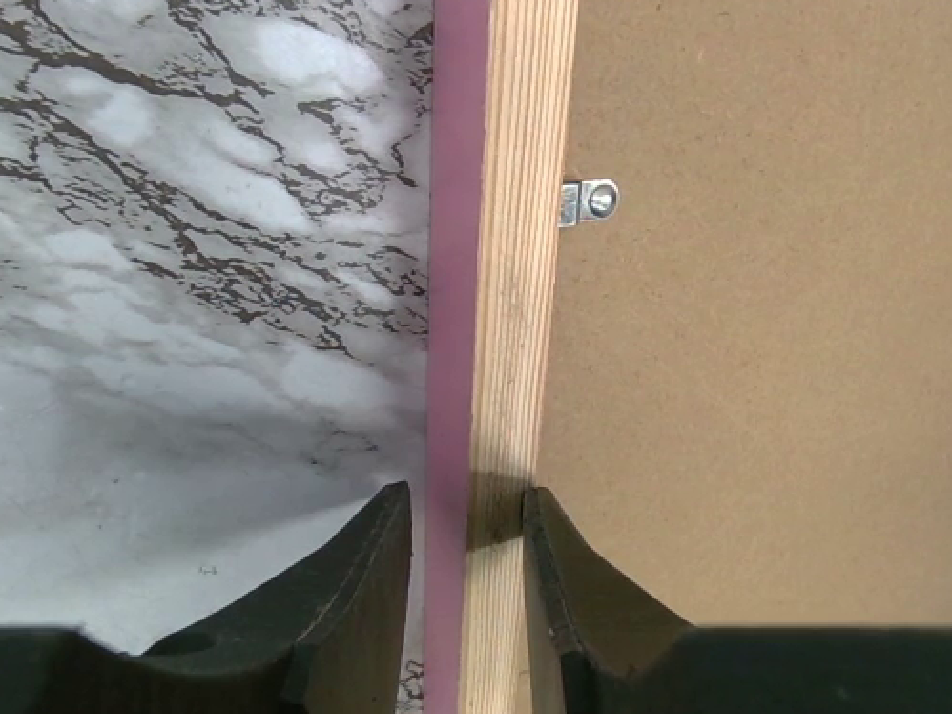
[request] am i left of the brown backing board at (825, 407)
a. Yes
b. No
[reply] a. Yes
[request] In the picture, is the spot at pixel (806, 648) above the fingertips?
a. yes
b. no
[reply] b. no
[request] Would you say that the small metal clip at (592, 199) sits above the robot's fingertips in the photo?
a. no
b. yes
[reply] b. yes
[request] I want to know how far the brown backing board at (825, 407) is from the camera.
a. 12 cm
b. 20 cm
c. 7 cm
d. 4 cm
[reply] b. 20 cm
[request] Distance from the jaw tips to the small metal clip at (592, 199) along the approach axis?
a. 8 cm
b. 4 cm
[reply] b. 4 cm
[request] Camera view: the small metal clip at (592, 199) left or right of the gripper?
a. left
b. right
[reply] b. right
